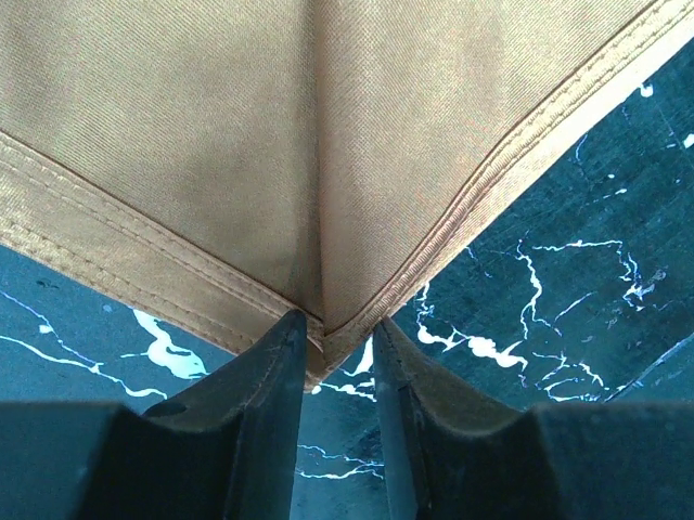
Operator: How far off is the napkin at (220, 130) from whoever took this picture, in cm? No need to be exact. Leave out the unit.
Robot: 11
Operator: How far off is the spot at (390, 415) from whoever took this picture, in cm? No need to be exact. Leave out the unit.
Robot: 9
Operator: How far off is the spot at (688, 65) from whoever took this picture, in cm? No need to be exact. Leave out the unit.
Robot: 13
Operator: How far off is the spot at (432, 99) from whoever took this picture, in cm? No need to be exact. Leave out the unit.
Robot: 12
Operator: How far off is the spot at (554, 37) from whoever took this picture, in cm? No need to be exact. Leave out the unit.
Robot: 12
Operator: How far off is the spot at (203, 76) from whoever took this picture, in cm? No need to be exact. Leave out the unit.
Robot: 10
